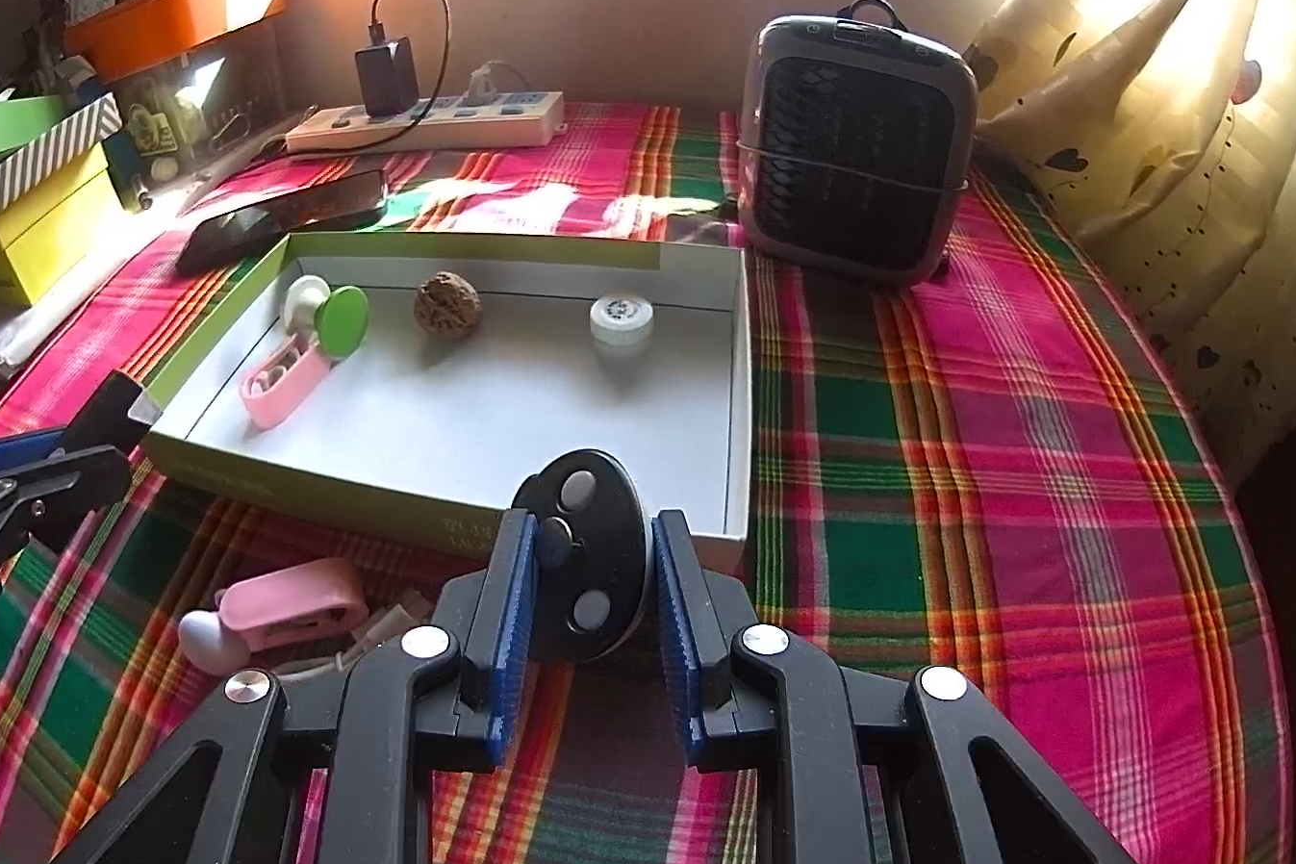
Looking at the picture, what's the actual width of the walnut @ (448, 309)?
around 31 millimeters
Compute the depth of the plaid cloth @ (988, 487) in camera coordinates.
around 194 millimeters
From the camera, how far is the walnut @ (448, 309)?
around 255 millimeters
